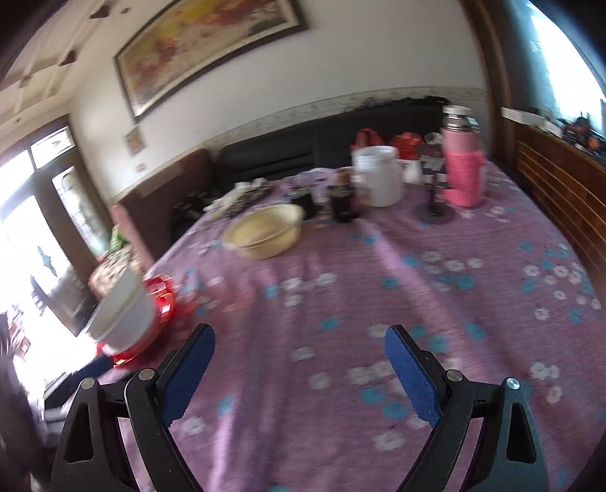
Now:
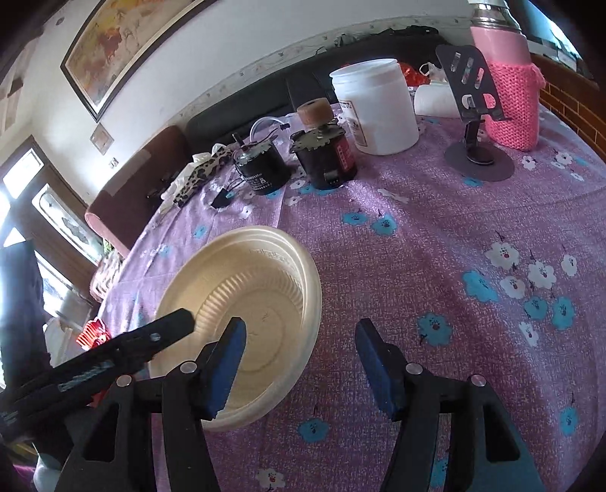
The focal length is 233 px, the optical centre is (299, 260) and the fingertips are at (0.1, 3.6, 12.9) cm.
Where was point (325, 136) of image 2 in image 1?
[347, 191]
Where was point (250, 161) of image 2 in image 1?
[297, 198]
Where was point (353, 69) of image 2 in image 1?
[369, 152]
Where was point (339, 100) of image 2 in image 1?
[356, 169]
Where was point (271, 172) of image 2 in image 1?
[306, 207]
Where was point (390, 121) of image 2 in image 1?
[385, 188]
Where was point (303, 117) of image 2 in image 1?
[337, 178]
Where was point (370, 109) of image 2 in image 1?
[374, 179]
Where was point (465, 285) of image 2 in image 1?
[405, 269]
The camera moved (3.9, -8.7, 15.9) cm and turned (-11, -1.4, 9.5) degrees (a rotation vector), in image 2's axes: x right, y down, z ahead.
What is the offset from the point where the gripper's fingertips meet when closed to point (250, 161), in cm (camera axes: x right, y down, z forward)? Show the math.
In image 1: (297, 198)
Lens distortion: too large to triangulate
Estimated depth ≈ 26.2 cm
Right of the camera ≈ -6.0 cm
Down from the camera ≈ -12.1 cm
From the fingertips = (right, down, depth) - fingertips = (-6.0, -12.1, 26.2) - (0.1, 3.6, 12.9) = (-6.1, -15.7, 13.3) cm
Is that point where the fingertips would close? no
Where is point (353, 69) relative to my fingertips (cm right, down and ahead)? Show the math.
In image 1: (369, 152)
Lens distortion: too large to triangulate
Estimated depth ≈ 19.0 cm
Right of the camera ≈ 6.1 cm
Down from the camera ≈ -21.4 cm
From the fingertips = (right, down, depth) - fingertips = (6.1, -21.4, 19.0) - (0.1, 3.6, 12.9) = (6.0, -25.0, 6.1) cm
Is that point where the fingertips would close? no
